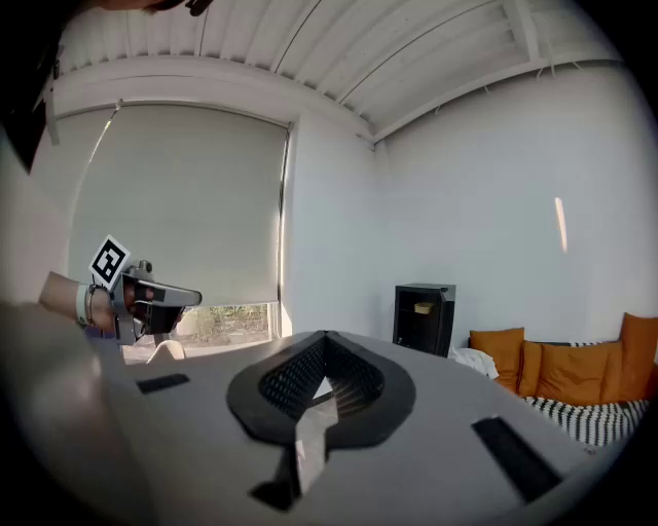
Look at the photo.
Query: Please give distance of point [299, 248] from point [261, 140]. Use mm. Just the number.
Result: 1069
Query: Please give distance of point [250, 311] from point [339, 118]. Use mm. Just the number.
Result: 2077
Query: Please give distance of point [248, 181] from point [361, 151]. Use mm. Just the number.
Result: 1294
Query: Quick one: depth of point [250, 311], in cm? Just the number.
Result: 117.1
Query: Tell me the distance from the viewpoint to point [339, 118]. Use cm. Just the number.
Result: 130.5
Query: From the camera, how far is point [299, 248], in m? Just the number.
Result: 1.076
